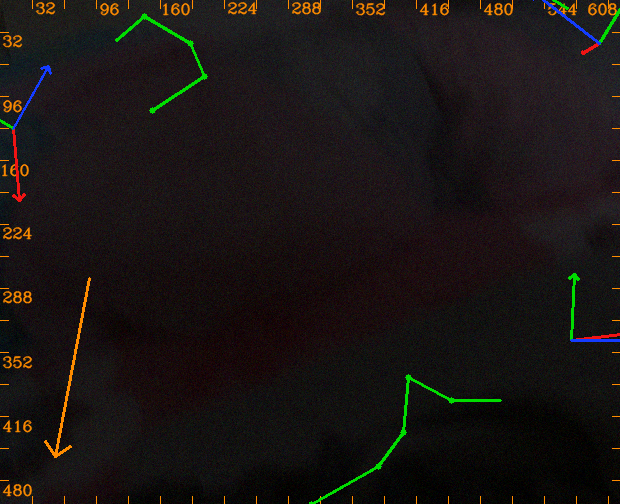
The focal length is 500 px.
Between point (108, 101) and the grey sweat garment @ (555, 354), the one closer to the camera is the grey sweat garment @ (555, 354).
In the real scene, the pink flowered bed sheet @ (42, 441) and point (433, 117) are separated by 18.2 inches, point to point.
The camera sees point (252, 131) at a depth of 16.5 inches.
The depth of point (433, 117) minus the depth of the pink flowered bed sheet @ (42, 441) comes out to 7.0 inches.
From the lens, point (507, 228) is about 19.6 inches away.
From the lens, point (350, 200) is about 17.2 inches away.
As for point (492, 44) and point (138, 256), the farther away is point (492, 44).
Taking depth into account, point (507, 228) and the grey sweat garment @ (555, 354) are 10.3 inches apart.
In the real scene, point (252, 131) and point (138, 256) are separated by 5.6 inches, point to point.
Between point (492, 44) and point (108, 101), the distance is 15.2 inches.
